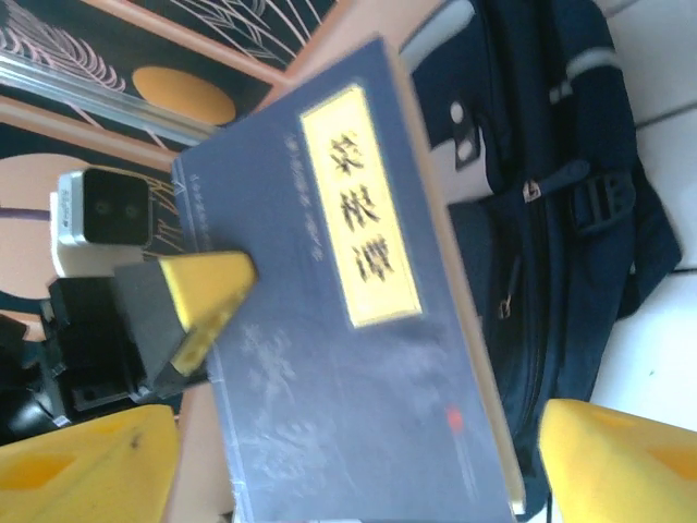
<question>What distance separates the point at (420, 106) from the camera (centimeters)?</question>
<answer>38.4 centimeters</answer>
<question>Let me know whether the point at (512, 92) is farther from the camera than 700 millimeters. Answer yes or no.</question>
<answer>no</answer>
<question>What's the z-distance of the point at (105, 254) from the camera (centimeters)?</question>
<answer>23.1 centimeters</answer>
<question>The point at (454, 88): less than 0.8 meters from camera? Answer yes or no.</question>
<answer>yes</answer>
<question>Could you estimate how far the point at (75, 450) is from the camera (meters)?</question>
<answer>0.070 meters</answer>
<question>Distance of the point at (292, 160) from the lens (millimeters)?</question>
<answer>188 millimeters</answer>
